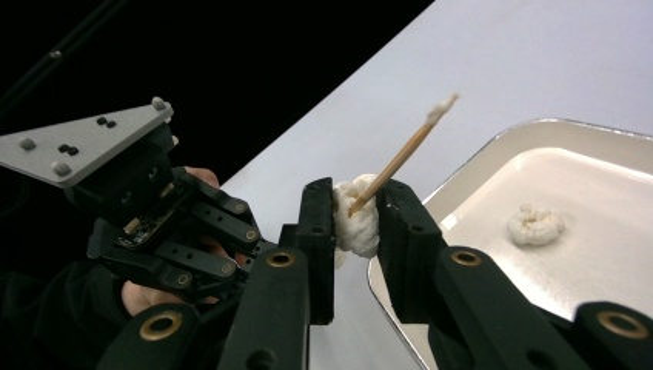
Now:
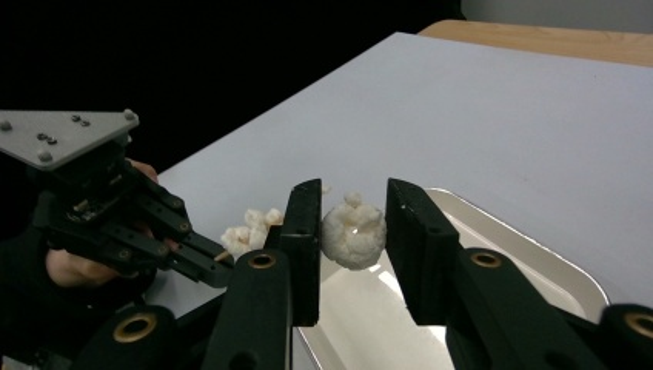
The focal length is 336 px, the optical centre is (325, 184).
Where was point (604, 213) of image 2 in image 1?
out of view
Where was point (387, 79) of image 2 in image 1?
[456, 28]
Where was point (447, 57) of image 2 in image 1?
out of view
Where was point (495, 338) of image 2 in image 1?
on the gripper
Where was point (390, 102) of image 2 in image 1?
[463, 49]
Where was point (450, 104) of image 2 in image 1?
[542, 28]
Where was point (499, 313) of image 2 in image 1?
on the gripper
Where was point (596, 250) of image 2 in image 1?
out of view
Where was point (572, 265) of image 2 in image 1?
out of view
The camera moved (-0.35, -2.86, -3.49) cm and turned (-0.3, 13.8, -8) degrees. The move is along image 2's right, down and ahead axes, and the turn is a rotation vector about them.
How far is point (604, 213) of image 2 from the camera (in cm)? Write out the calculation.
Match in image 1: out of view, so can't triangulate
Depth: about 21.9 cm
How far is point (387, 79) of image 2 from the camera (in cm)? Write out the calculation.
Match in image 1: (456, 28)
Lens distortion: small
With the camera's turn undone = (456, 28) rotated by (0.3, -13.8, 8) degrees = (388, 49)
Parallax in y = 49 - 79 = -30 px
Pixels from centre = 49 - 184 = -135 px
Depth = (focal length * move down - pixels from centre * move ahead) / parallax = (336 * (-2.86) - (-135) * (-3.49)) / (-30) = (-960.96 - 471.15) / (-30) = -1432.11 / (-30) = 47.7 cm
